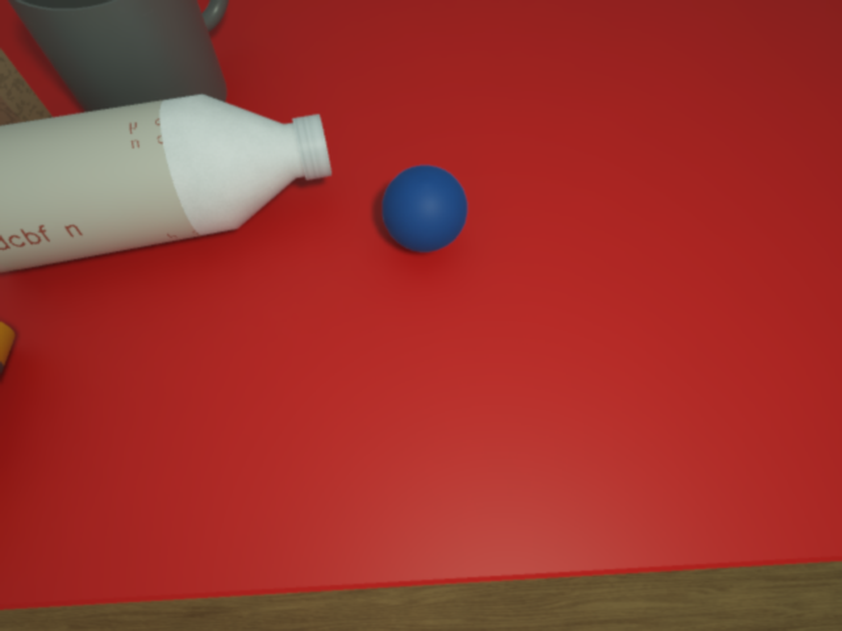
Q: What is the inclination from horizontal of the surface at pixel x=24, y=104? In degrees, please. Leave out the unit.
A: 90
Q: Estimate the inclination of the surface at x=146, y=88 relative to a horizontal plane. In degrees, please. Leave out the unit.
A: 90
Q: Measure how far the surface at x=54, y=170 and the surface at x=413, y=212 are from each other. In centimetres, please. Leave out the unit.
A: 15.4
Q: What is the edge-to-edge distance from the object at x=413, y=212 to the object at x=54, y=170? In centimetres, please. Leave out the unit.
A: 2.8
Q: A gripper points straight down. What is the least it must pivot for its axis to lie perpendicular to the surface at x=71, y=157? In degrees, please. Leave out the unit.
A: 18
